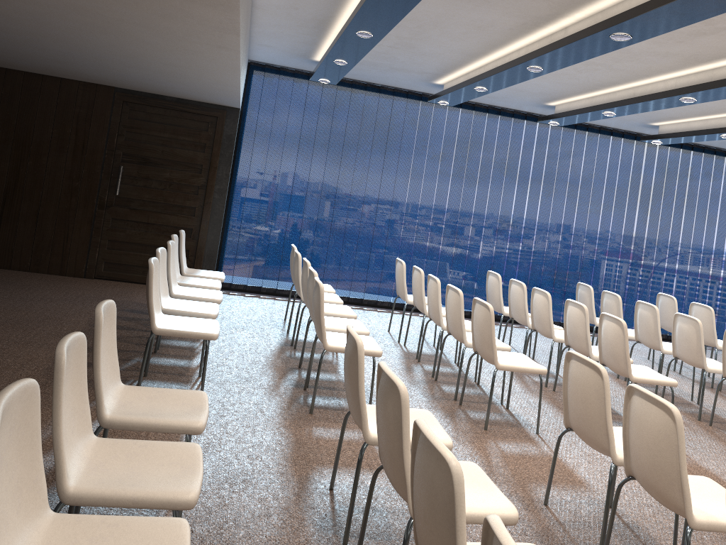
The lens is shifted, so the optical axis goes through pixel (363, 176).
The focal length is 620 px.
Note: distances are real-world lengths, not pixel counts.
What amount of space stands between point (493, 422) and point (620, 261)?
225 inches

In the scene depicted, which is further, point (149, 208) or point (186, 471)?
point (149, 208)

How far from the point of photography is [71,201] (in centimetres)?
782

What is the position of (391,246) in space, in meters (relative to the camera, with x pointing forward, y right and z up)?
(8.87, 0.41, -1.00)

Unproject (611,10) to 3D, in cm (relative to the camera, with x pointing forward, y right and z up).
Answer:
(444, 178, 118)

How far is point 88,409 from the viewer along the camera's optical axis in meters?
2.37

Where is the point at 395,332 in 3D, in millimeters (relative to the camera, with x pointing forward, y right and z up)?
(7428, 394, -1863)

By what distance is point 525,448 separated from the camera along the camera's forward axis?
4272 mm

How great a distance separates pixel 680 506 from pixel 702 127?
255 inches

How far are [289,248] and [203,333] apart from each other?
4385mm

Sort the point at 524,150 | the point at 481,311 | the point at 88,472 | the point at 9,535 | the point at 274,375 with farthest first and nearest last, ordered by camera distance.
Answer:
the point at 524,150, the point at 274,375, the point at 481,311, the point at 88,472, the point at 9,535

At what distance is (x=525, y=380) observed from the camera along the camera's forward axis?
6114 millimetres

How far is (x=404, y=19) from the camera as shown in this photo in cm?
553

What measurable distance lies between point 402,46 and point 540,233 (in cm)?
423

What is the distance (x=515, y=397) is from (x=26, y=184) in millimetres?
6242

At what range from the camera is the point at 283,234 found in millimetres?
8587

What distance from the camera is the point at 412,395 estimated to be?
507 centimetres

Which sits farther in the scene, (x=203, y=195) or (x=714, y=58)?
(x=203, y=195)

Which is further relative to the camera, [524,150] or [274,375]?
[524,150]

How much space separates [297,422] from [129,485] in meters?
2.14

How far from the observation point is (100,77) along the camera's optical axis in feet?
23.8

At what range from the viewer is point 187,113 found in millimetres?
8134

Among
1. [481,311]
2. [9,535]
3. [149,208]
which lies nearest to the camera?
[9,535]
